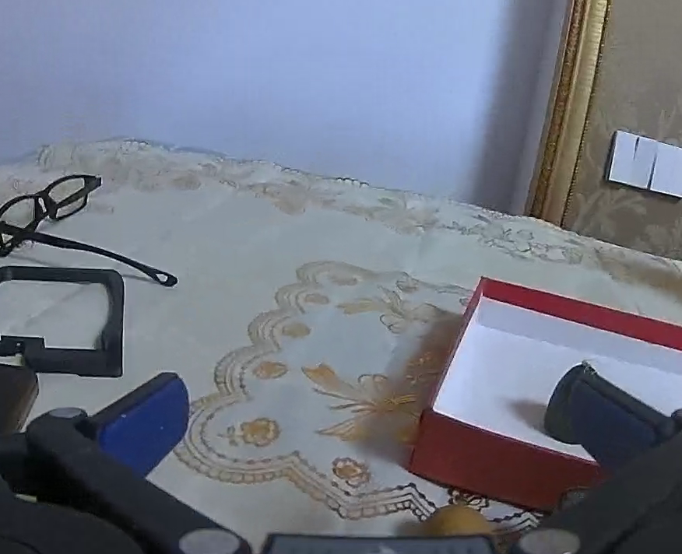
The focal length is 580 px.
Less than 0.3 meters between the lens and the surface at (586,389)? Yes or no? Yes.
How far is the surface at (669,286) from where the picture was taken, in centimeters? Approximately 55.6 centimeters.
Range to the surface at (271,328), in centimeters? Approximately 35.1 centimeters.
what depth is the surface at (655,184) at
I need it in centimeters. Approximately 91.5 centimeters.
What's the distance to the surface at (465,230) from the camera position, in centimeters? Approximately 61.6 centimeters.
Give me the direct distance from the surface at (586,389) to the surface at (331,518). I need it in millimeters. Approximately 127 millimeters.
